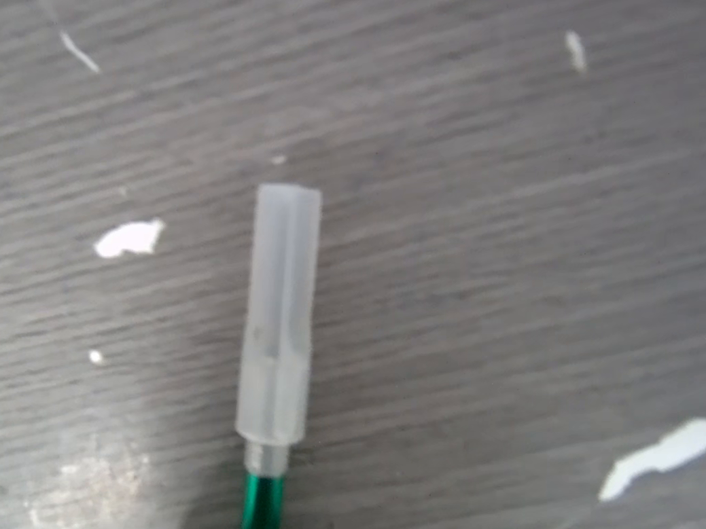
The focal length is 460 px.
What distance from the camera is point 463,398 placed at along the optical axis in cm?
8.9

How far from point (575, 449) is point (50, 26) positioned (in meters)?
0.117

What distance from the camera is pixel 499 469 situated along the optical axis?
9.1 cm

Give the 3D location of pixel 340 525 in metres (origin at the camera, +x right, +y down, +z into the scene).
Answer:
(-0.003, 0.049, 0.087)

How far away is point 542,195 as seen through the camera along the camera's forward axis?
88mm

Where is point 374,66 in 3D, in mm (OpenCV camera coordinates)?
(2, -30, 81)

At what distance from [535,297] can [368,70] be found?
0.047 meters

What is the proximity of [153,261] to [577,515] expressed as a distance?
3.66 inches

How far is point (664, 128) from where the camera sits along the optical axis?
90 millimetres

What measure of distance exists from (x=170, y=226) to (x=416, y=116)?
0.046 meters

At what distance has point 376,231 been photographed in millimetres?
84

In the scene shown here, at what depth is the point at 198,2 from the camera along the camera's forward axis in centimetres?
7.6

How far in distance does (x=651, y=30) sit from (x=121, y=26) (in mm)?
85

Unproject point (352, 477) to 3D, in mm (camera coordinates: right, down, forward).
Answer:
(-1, 39, 87)

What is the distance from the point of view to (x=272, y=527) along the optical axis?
80 millimetres

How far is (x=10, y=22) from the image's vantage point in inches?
2.81

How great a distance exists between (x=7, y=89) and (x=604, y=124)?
0.331ft

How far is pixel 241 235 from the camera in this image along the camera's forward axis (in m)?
0.080
